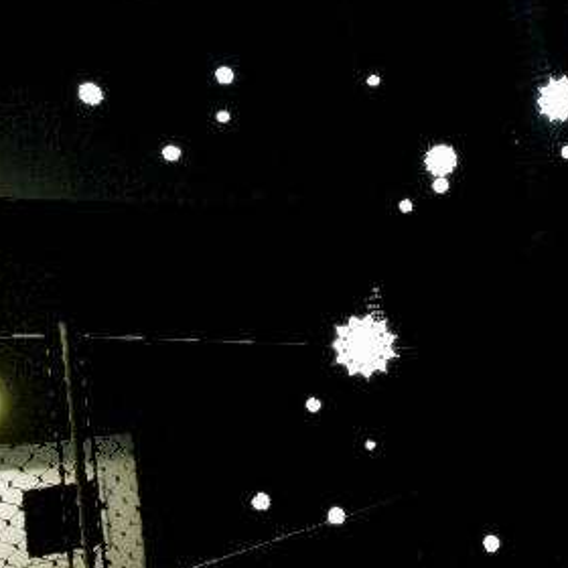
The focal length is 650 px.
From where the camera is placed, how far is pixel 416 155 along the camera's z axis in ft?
28.1

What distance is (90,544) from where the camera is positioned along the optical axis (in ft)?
12.6

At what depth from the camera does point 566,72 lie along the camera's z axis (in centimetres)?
777

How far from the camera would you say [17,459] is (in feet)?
22.0

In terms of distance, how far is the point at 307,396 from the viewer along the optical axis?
777cm
